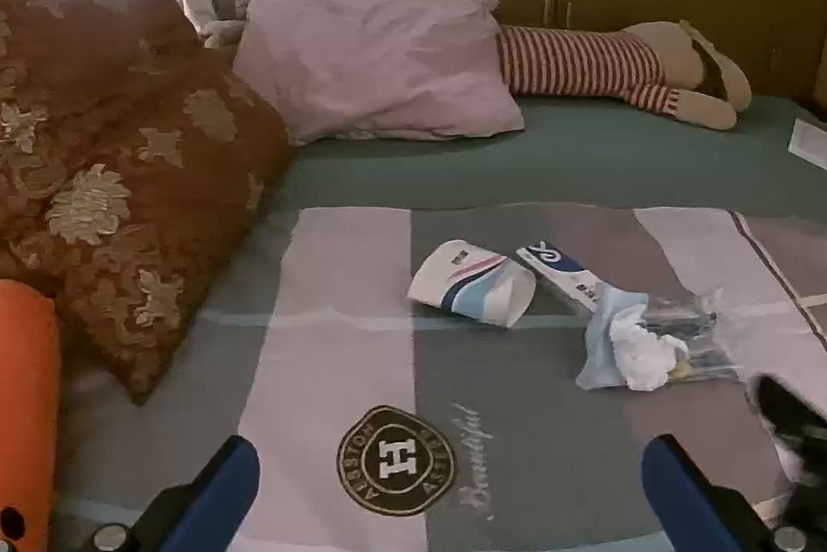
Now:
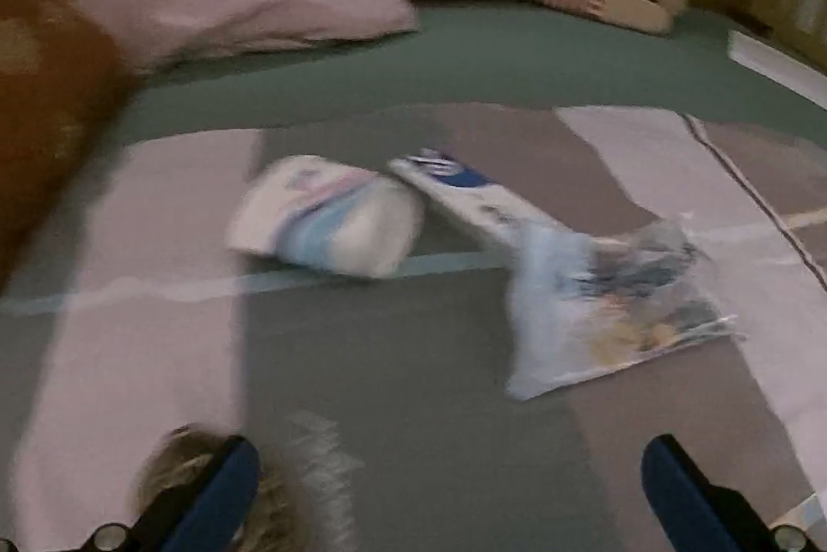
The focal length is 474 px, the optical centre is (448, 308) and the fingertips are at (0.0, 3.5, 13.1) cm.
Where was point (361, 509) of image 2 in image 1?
[490, 463]
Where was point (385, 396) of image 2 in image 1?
[511, 399]
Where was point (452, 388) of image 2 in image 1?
[552, 397]
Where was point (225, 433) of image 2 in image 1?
[407, 413]
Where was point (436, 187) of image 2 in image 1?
[548, 270]
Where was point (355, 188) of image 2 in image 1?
[495, 267]
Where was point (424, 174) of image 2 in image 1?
[540, 261]
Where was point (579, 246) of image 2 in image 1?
[634, 302]
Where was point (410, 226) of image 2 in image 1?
[530, 295]
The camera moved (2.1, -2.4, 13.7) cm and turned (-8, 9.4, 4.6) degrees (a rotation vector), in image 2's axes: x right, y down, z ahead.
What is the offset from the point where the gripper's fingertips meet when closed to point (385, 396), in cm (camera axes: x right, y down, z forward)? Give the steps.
Same point in image 1: (511, 399)
Lens distortion: small
With the camera's turn undone = (511, 399) rotated by (8, -9.4, -4.6) degrees = (437, 329)
Parallax in y = 329 - 396 = -67 px
Pixels from centre = 329 - 308 = 21 px
Depth = (focal length * move down - pixels from centre * move ahead) / parallax = (474 * (-2.4) - 21 * 13.7) / (-67) = (-1137.6 - 287.7) / (-67) = -1425.3 / (-67) = 21.3 cm
Right of the camera = (x - centre x) * depth / focal length = (385 - 448) * 21.3 / 474 = -2.8 cm
Down from the camera = (y - centre y) * depth / focal length = (396 - 308) * 21.3 / 474 = 4.0 cm
Offset = (right, down, depth) - fingertips = (-2.8, 4.0, 21.3) - (0.0, 3.5, 13.1) = (-2.8, 0.5, 8.2) cm
Between the fingers? no
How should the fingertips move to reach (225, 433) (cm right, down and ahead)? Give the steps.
Same point in image 1: (407, 413)
Lens distortion: too large to triangulate
Estimated depth ≈ 18.9 cm
Right of the camera ≈ -9.9 cm
Down from the camera ≈ 5.5 cm
Offset = (right, down, depth) - fingertips = (-9.9, 5.5, 18.9) - (0.0, 3.5, 13.1) = (-9.9, 2.0, 5.8) cm
Between the fingers? no
